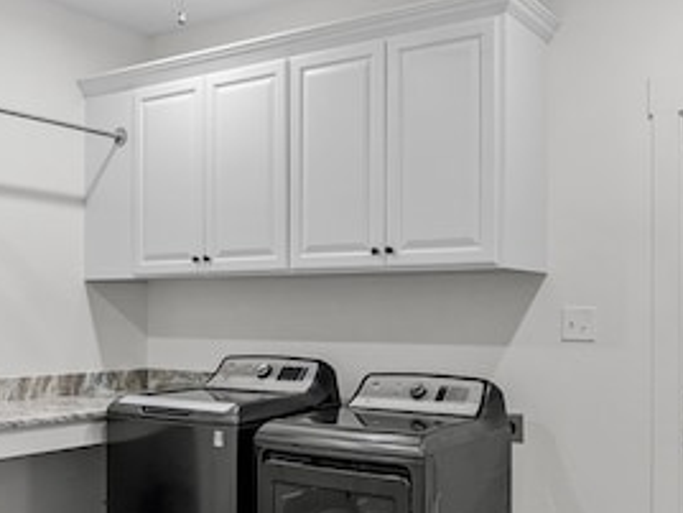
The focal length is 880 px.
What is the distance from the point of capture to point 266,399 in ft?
10.8

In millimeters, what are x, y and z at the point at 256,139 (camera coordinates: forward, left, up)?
(3652, 345, 468)

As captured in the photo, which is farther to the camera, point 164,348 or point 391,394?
point 164,348

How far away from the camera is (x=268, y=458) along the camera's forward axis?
9.87 feet

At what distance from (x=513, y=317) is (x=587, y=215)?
0.47 m

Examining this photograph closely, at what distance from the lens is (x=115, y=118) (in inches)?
163

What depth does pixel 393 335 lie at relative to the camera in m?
3.66

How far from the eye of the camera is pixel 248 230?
3.66 m

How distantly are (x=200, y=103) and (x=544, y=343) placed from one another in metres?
1.75

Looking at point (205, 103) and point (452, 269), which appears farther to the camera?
point (205, 103)

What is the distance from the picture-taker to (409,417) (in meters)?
3.21

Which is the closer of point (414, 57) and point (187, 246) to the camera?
point (414, 57)

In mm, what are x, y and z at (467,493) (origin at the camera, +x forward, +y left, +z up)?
(2964, -432, -813)

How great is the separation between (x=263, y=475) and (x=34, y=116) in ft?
6.38

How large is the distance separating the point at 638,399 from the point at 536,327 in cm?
46

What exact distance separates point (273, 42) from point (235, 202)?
655mm

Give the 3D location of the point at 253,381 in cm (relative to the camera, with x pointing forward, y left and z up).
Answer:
(387, 39, -55)

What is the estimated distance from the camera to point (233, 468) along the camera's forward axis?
3.05 meters

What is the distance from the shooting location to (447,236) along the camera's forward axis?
3.15 meters

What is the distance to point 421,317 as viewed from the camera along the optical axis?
11.8 feet

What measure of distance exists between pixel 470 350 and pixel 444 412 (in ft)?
1.01
